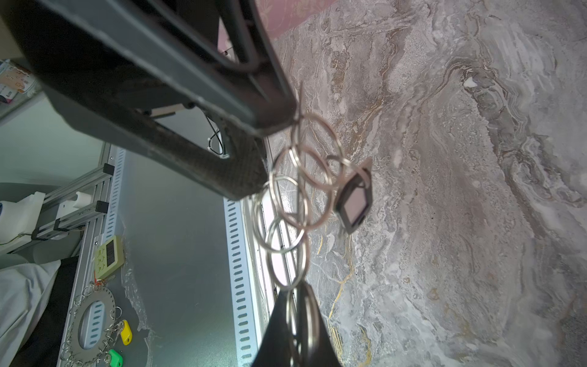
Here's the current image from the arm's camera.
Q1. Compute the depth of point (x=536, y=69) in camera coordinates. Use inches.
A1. 13.2 inches

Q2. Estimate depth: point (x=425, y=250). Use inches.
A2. 12.0 inches

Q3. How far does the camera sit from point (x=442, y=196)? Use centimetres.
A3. 32.1 centimetres

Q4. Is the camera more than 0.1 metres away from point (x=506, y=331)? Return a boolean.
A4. True

